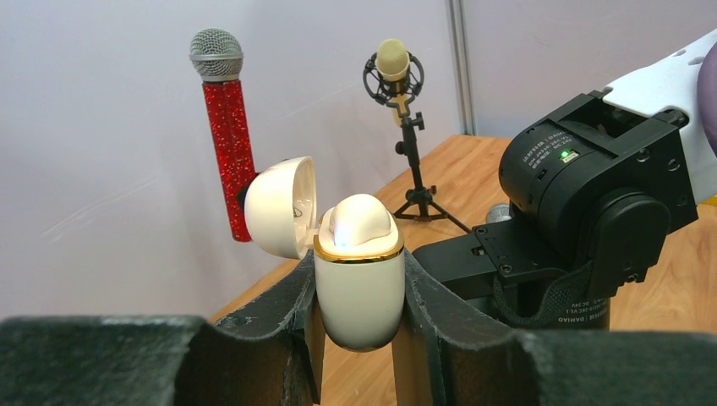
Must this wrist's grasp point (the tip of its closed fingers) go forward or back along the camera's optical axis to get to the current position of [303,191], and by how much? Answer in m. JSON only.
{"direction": "back", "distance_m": 0.034}

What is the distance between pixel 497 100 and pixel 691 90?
801mm

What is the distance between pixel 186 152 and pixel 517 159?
0.47m

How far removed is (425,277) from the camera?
0.350ft

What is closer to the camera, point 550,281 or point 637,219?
point 637,219

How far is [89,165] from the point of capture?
0.44 metres

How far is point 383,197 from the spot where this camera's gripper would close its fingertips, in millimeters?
636

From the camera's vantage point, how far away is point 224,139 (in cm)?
39.0

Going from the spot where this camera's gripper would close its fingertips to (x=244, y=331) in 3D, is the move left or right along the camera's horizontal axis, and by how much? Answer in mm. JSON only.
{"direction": "left", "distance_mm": 20}

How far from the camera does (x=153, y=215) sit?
0.50m

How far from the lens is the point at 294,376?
8.5cm

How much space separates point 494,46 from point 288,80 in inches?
20.44

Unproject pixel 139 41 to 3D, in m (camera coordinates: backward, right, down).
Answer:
(-0.454, -0.284, -0.208)

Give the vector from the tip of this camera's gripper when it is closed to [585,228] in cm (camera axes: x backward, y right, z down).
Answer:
(-1.8, 10.3, -0.7)

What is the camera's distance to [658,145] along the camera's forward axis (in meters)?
0.15

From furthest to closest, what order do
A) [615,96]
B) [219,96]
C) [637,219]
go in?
[219,96], [615,96], [637,219]

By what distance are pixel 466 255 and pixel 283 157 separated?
0.48 metres

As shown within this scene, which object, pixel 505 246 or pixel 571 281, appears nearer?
pixel 571 281

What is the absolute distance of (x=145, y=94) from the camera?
0.47m

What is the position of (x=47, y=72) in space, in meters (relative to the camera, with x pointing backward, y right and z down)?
(-0.401, -0.352, -0.149)

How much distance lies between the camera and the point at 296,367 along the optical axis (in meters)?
0.09

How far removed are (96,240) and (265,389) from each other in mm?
518

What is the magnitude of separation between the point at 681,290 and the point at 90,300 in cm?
72.9

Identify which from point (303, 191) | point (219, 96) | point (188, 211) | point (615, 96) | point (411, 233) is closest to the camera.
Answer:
point (303, 191)

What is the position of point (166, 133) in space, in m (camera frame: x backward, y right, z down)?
(-0.497, -0.271, -0.100)

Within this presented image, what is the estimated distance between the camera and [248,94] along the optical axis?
1.864 ft

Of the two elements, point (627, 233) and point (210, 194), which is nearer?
point (627, 233)
